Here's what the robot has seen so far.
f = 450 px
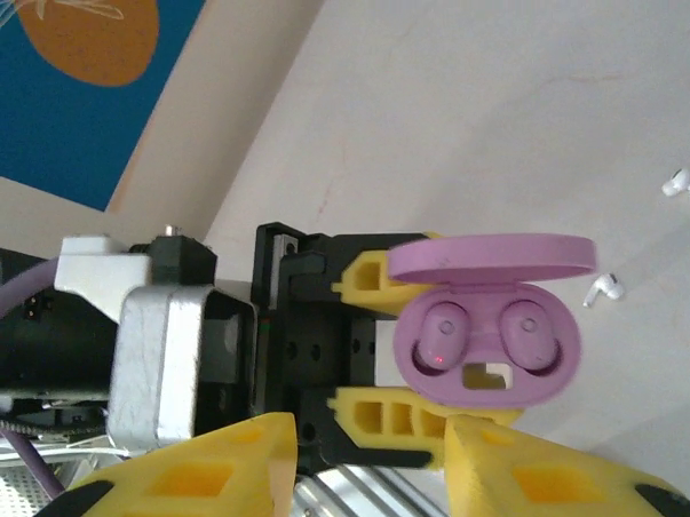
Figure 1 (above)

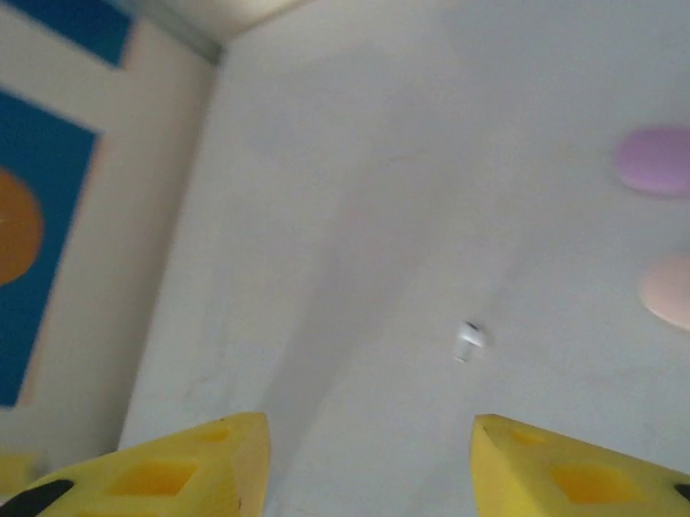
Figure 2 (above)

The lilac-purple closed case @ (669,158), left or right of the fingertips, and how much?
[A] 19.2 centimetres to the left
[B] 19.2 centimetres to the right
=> B
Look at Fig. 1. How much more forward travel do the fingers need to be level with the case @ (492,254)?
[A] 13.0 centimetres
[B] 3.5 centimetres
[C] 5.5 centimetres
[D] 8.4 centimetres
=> B
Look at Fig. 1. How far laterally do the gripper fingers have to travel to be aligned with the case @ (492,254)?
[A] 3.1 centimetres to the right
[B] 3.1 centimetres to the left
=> A
